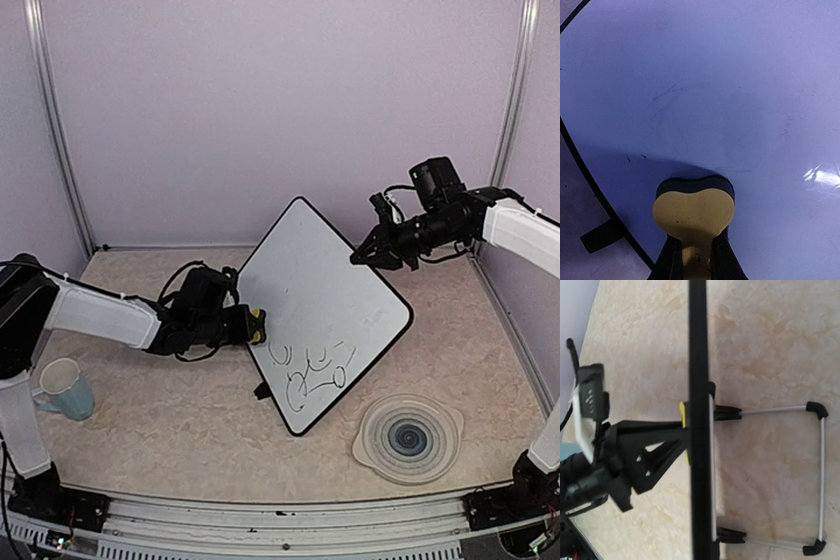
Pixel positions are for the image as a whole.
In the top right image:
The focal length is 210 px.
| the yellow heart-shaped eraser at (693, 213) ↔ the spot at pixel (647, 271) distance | 97 mm. |
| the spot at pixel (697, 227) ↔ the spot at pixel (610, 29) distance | 109 mm. |
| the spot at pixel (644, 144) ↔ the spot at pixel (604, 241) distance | 86 mm. |
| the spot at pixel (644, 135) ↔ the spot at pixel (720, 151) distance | 38 mm. |
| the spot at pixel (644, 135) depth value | 99 mm. |
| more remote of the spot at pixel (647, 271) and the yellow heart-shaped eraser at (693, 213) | The spot at pixel (647, 271). |
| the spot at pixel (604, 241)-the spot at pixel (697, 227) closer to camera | The spot at pixel (697, 227). |
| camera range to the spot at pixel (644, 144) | 99 mm. |
